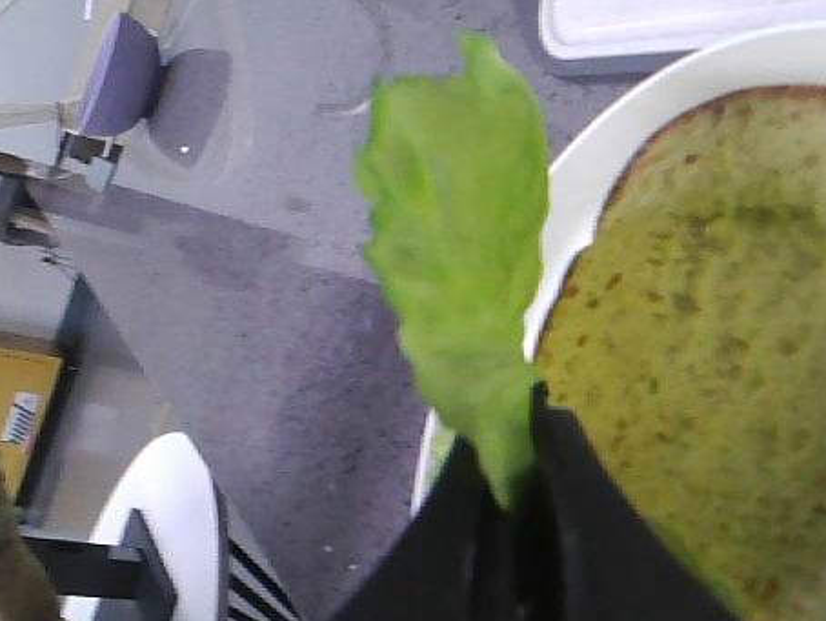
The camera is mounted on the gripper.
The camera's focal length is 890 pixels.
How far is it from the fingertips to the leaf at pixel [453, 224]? 3.7 centimeters.
